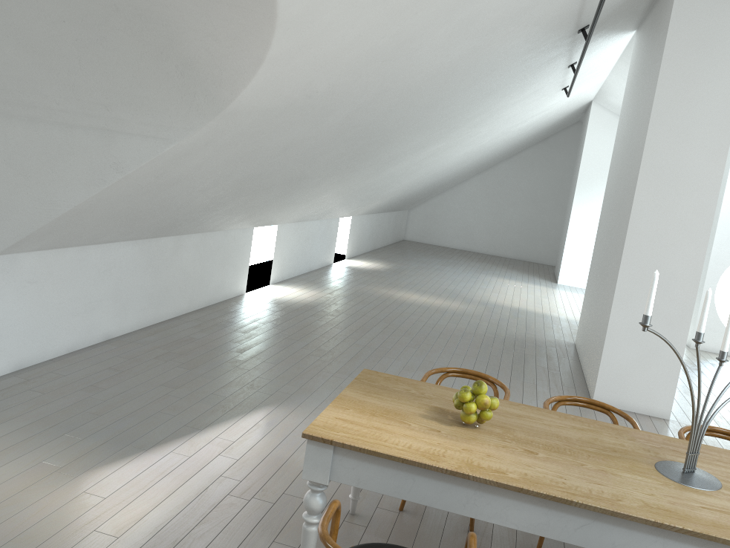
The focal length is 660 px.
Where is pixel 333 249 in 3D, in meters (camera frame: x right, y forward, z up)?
(-0.61, 12.64, 0.47)

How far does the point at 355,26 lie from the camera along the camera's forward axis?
365 cm

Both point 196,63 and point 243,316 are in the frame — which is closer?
point 196,63

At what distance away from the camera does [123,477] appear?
369cm

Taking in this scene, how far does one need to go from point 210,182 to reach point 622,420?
4.21 m

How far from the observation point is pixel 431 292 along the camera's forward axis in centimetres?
1119

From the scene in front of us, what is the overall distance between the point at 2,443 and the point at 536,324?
298 inches

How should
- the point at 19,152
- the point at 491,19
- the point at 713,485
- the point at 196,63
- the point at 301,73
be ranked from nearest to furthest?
the point at 713,485, the point at 196,63, the point at 301,73, the point at 19,152, the point at 491,19

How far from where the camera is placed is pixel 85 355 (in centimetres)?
555

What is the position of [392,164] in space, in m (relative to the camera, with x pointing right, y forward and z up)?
(0.39, 9.32, 1.56)

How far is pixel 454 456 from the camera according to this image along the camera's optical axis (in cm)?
266

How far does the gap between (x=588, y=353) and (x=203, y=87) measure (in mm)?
5272

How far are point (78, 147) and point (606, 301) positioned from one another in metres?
5.04

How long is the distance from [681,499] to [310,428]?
1.48 metres

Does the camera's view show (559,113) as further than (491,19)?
Yes

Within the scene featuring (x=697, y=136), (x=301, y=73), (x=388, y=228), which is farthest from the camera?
(x=388, y=228)

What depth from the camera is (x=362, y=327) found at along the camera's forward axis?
798 cm

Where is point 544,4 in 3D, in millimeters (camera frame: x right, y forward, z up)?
(1401, 5064, 2104)

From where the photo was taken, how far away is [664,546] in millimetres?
2408

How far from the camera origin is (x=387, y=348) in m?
7.21

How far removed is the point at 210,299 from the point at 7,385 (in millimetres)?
3333

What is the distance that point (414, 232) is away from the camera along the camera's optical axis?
19779 millimetres

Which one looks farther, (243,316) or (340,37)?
(243,316)
